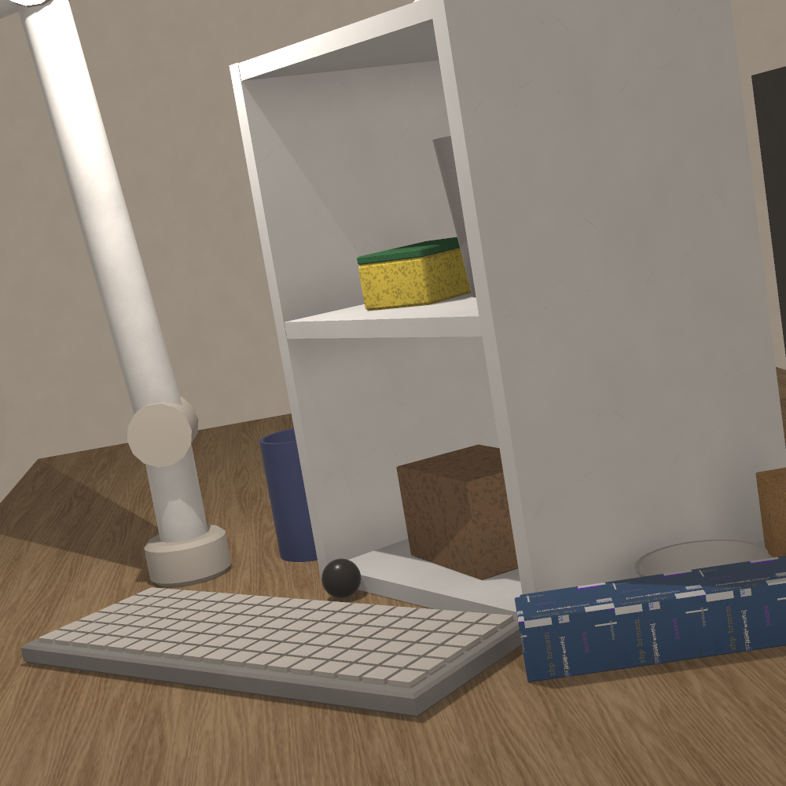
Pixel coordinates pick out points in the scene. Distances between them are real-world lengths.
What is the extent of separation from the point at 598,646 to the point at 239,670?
22.6 centimetres

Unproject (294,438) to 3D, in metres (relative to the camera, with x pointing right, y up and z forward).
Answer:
(-0.086, -0.040, 1.186)

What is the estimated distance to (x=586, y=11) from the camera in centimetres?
86.8

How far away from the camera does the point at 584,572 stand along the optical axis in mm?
880

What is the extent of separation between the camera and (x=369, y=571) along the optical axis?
1.028 metres

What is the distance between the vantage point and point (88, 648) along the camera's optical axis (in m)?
0.946

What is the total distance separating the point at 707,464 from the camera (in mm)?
946

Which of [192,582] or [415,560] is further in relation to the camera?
[192,582]

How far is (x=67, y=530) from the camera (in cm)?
141.2

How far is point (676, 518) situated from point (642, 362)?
112 millimetres

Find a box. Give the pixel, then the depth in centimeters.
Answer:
[459, 512], 96.3 centimeters

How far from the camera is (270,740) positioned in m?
0.769

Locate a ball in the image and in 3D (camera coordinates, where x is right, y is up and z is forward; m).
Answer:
(341, 578), at (-0.038, -0.136, 1.000)

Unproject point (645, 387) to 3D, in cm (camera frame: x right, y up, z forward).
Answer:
(16.9, 0.4, 90.9)

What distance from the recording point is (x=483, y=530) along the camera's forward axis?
95.4cm

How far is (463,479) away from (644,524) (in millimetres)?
130

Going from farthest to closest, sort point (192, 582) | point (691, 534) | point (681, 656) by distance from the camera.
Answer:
point (192, 582)
point (691, 534)
point (681, 656)

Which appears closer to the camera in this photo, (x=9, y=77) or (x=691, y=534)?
(x=691, y=534)
